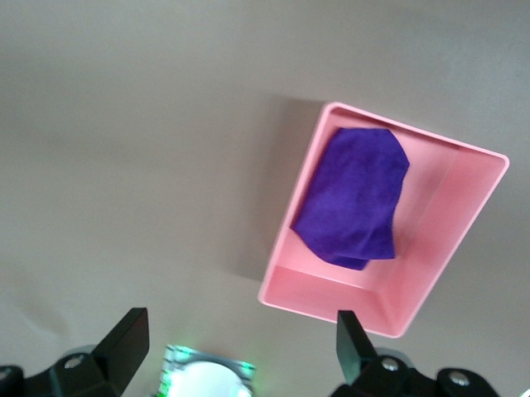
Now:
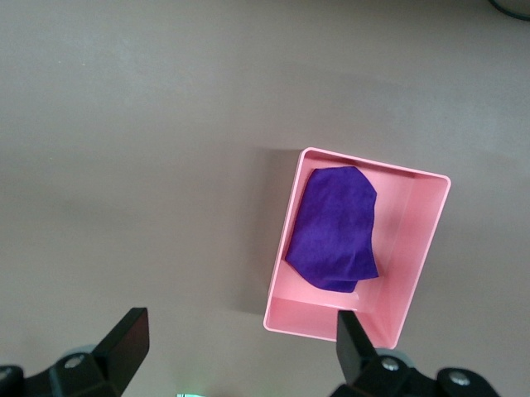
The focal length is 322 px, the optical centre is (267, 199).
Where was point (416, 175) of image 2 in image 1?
[462, 148]
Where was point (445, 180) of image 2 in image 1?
[503, 161]
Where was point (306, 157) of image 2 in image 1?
[331, 113]
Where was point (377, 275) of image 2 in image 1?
[393, 256]
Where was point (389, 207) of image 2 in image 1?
[421, 181]
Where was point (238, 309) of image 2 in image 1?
[236, 273]
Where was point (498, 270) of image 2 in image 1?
out of view
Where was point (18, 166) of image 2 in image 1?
out of view
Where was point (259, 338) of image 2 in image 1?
[256, 304]
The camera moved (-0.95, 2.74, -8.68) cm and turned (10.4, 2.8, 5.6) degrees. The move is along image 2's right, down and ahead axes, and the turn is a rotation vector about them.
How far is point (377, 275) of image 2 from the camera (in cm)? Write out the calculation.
Same point in image 1: (393, 256)
Lens distortion: small
With the camera's turn undone = (393, 256) rotated by (-10.4, -2.8, -5.6) degrees = (388, 305)
Parallax in y = 305 − 275 = 30 px
Pixels from centre = 305 − 199 = 106 px
Depth = (focal length × move down − pixels from centre × move ahead) / parallax = (322 × 2.74 − 106 × (-8.68)) / 30 = (882.28 − (-920.08)) / 30 = 1802.36 / 30 = 60.1 cm
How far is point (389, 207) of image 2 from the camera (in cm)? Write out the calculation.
Same point in image 1: (421, 181)
Lens distortion: small
With the camera's turn undone = (421, 181) rotated by (-10.4, -2.8, -5.6) degrees = (403, 225)
Parallax in y = 225 − 207 = 18 px
Pixels from centre = 225 − 199 = 26 px
Depth = (focal length × move down − pixels from centre × move ahead) / parallax = (322 × 2.74 − 26 × (-8.68)) / 18 = (882.28 − (-225.68)) / 18 = 1107.96 / 18 = 61.6 cm
